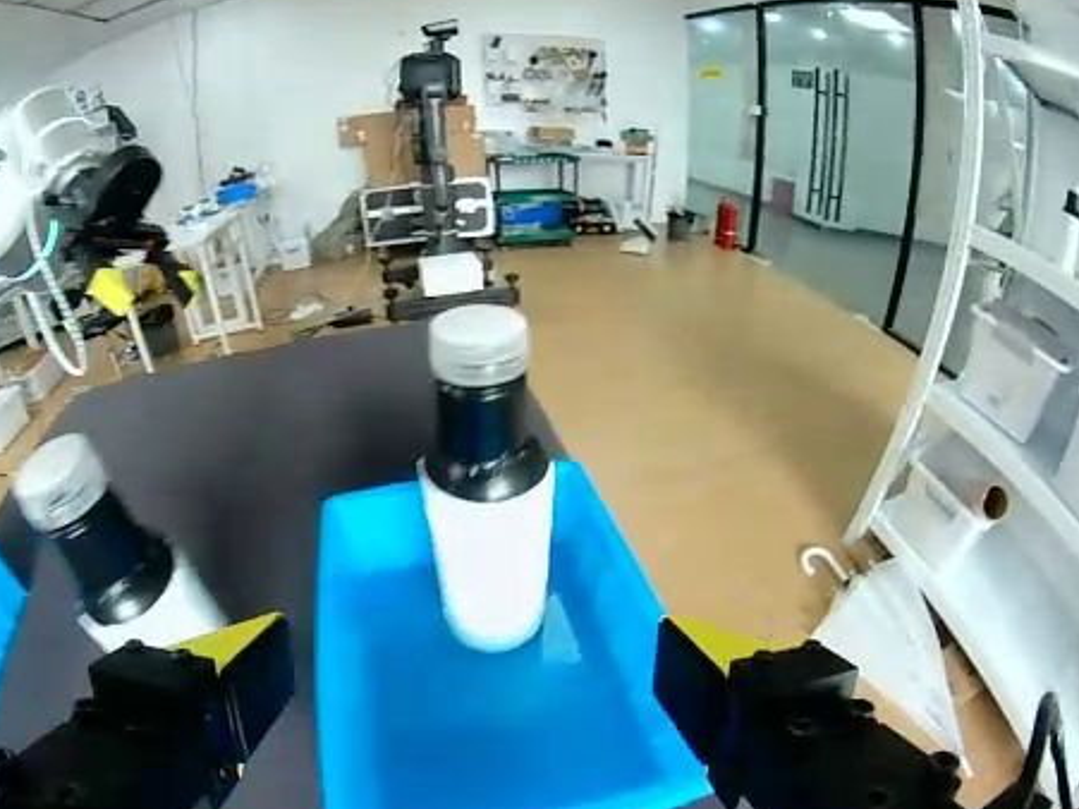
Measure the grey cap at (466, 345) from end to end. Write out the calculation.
Real size ≈ 3.8 cm
Endpoints: (429, 345), (527, 345)
Size in pixels = 527 − 429 = 98 px
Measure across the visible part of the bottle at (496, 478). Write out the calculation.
Real size ≈ 6.1 cm
Endpoints: (419, 478), (553, 478)
Size in pixels = 553 − 419 = 134 px
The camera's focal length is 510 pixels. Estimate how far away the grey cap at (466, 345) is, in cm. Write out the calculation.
Distance from the camera = focal length × real size / size in pixels = 510 × 3.8 / 98 = 19.8 cm
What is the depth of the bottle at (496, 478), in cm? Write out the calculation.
Distance from the camera = focal length × real size / size in pixels = 510 × 6.1 / 134 = 23.2 cm
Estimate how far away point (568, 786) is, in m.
0.224
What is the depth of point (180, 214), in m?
2.090
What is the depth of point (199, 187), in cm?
314.4
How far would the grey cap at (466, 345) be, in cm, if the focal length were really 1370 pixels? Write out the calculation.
Distance from the camera = focal length × real size / size in pixels = 1370 × 3.8 / 98 = 53.1 cm
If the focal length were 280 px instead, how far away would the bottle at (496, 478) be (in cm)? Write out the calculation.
Distance from the camera = focal length × real size / size in pixels = 280 × 6.1 / 134 = 12.7 cm
